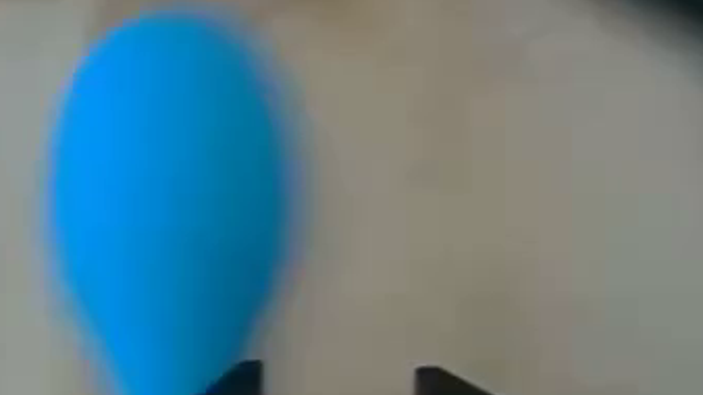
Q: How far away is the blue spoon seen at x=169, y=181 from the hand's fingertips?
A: 68 millimetres.
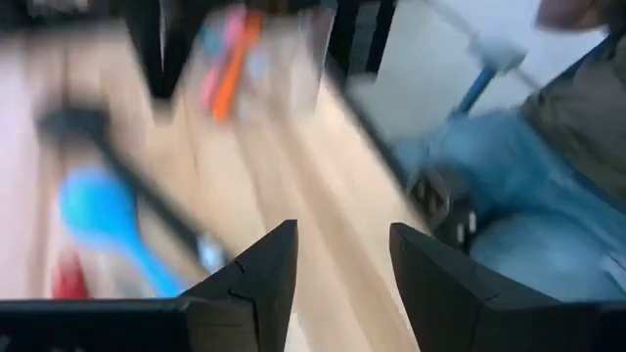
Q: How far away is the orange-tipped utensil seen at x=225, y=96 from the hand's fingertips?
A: 337 millimetres.
